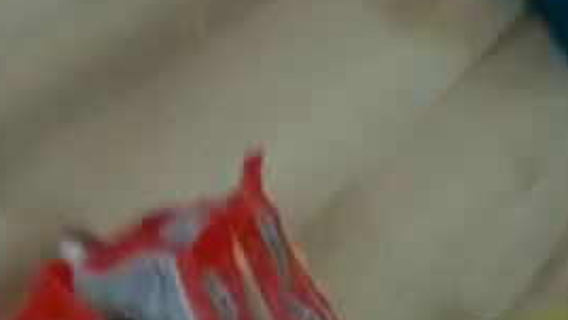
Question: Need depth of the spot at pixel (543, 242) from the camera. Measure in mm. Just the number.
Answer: 479

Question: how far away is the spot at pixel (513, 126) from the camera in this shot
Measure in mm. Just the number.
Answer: 491

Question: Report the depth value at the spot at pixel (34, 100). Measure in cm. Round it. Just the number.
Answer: 32

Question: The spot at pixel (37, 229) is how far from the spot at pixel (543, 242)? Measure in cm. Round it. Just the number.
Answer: 34

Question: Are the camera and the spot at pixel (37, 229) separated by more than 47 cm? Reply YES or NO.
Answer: NO

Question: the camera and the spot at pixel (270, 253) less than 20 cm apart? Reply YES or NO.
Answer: NO

